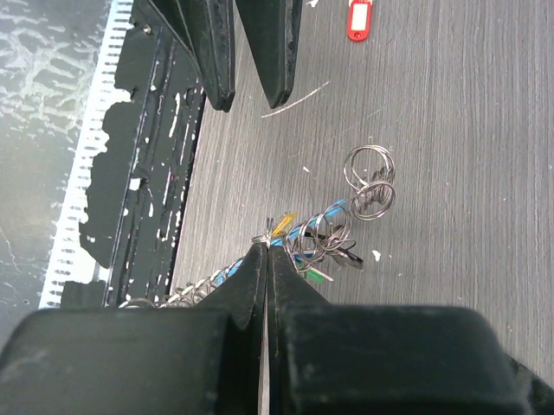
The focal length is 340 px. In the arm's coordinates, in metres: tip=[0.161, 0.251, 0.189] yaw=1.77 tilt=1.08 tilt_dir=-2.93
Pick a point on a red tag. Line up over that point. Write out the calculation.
Red tag: pixel (355, 25)
Going straight down, the gripper lands at: (278, 268)
Gap right in the image ≈ 0.083 m
Gap up in the image ≈ 0.250 m
Image right, in the arm's axes = (cos(yaw), sin(yaw)) = (cos(1.77), sin(1.77)) = (-0.198, 0.980)
Image up, in the arm's axes = (-sin(yaw), cos(yaw)) = (-0.980, -0.198)
Move = gap right × image right + gap up × image up = 0.083 × (-0.198, 0.980) + 0.250 × (-0.980, -0.198) = (-0.261, 0.032) m
Target = tip + move = (0.161, 0.251) + (-0.261, 0.032) = (-0.100, 0.283) m
Distance to move = √((-0.261)² + 0.032²) = 0.263 m
Already lined up (within 0.02 m)? 0.263 ≥ 0.02, so no
